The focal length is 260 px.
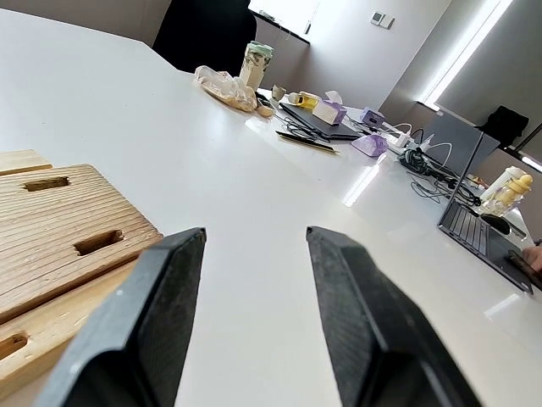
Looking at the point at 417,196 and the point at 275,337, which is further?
the point at 417,196

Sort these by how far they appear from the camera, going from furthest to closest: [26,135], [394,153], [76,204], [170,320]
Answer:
[394,153] > [26,135] > [76,204] > [170,320]

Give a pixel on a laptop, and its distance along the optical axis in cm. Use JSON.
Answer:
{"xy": [484, 231], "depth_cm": 72.2}

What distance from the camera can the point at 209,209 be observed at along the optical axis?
0.337 m

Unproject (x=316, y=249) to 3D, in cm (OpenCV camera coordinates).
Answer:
(1.8, 1.1, 9.2)

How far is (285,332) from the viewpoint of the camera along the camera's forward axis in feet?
0.800

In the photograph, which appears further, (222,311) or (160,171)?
(160,171)

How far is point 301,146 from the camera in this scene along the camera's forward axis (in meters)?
0.692

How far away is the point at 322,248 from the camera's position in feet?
0.278

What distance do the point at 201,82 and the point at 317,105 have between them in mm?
442

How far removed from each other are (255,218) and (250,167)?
14.6 centimetres

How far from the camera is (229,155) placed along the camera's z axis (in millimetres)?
475

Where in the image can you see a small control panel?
(378, 18)

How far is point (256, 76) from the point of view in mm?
825

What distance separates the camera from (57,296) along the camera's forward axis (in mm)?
162

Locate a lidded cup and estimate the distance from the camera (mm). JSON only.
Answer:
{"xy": [257, 61], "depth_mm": 794}

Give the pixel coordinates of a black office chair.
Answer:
[207, 34]

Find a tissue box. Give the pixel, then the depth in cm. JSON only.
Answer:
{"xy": [329, 110], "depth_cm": 92.7}

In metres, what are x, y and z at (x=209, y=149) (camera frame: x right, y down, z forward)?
(-0.102, -0.123, 0.462)

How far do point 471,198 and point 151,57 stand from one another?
1.183m

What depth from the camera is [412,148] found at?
1.037 meters

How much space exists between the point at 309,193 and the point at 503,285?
457 mm
